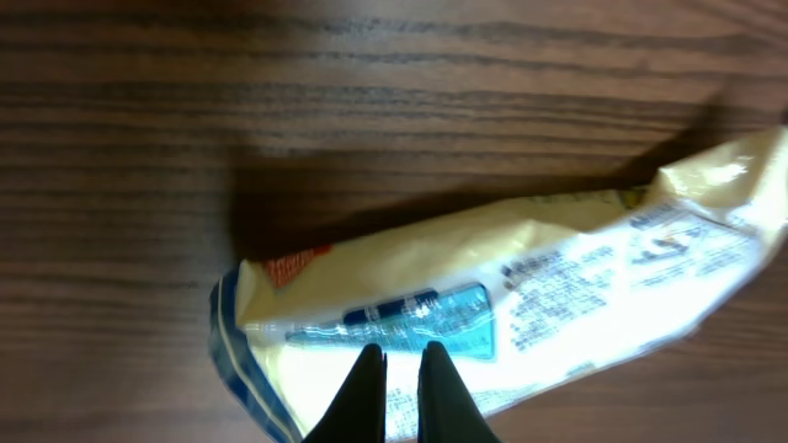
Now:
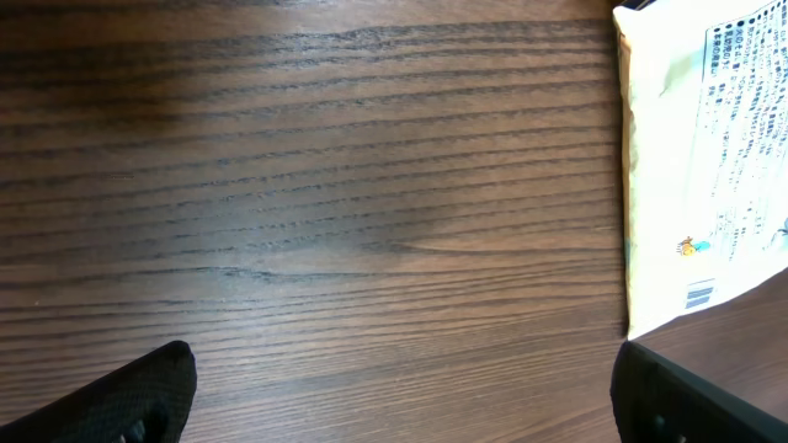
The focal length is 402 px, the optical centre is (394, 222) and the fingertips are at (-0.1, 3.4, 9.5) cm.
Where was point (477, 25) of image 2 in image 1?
[573, 98]
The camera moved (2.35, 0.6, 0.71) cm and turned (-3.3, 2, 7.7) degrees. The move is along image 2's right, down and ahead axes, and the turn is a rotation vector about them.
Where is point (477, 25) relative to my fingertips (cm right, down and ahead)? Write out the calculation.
Same point in image 1: (573, 98)
Lens distortion: small
Corrected for the turn = (573, 98) rotated by (3.3, -2, -7.7) degrees = (540, 52)
Disparity in x = 540 - 477 = 63 px
Pixels from centre = 540 - 394 = 146 px
Depth = (focal length * move right - pixels from centre * move ahead) / disparity = (402 * 2.35 - 146 * 0.71) / 63 = (944.7 - 103.66) / 63 = 841.04 / 63 = 13.3 cm
Right of the camera = (x - centre x) * depth / focal length = (477 - 394) * 13.3 / 402 = 2.7 cm
Down from the camera = (y - centre y) * depth / focal length = (25 - 222) * 13.3 / 402 = -6.5 cm
From the fingertips = (right, down, depth) - fingertips = (2.7, -6.5, 13.3) - (-0.1, 3.4, 9.5) = (2.8, -9.9, 3.8) cm
Would closing now pinch that exact spot? no
